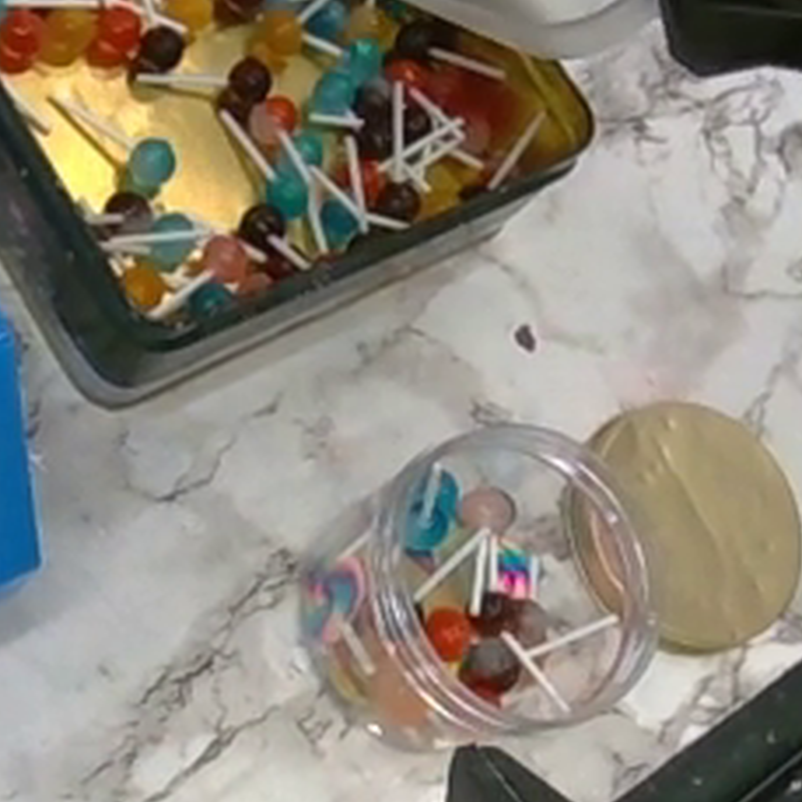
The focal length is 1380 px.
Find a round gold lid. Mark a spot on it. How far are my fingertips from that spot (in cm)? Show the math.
Where the fingertips would meet: at (159, 776), depth ≈ 14.9 cm
Round gold lid: at (695, 478), depth ≈ 44.9 cm
Forward = object depth − fingertip depth = 44.9 − 14.9 = 30.0 cm
Right of the fingertips ≈ 16.2 cm
Down from the fingertips ≈ -5.9 cm
Distance = √(forward² + right² + down²) = √(30.0² + 16.2² + (-5.9)²) = 34.6 cm
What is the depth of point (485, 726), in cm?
35.2
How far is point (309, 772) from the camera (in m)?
0.392
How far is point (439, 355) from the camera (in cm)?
44.0
